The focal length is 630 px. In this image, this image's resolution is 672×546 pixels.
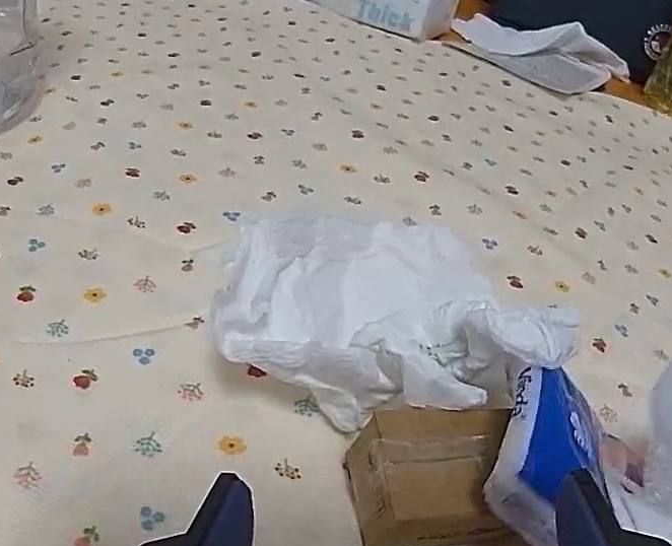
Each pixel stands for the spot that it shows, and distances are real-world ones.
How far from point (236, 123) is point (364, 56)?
0.161 metres

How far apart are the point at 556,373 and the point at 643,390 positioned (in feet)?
0.335

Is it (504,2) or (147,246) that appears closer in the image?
(147,246)

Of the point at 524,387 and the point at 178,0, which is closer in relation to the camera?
the point at 524,387

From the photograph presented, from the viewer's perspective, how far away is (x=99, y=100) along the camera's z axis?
0.326 meters

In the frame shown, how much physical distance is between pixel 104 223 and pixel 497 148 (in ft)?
0.787

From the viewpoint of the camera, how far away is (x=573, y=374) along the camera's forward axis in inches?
8.92

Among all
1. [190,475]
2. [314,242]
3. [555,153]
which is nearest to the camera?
[190,475]

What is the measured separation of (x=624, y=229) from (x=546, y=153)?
3.24 inches

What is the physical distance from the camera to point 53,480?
0.156 meters

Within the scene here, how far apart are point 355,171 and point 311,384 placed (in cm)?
16.1

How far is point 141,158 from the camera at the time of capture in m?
0.287

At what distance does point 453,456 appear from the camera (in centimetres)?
15.3

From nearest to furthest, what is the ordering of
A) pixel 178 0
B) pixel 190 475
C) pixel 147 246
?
pixel 190 475
pixel 147 246
pixel 178 0

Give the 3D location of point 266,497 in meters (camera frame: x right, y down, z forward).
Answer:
(-0.020, 0.062, 0.167)

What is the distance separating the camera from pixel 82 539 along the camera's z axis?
0.145 meters

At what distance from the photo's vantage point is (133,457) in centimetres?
16.8

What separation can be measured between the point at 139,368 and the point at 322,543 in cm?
8.1

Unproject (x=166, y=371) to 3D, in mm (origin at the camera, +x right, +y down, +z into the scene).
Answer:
(-55, 31, 194)

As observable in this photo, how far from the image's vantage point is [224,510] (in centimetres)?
10.4

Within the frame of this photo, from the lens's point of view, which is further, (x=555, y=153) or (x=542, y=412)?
(x=555, y=153)

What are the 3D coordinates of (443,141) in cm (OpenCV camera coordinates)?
(6.3, -7.9, 36.4)

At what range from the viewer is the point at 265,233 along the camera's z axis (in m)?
0.193
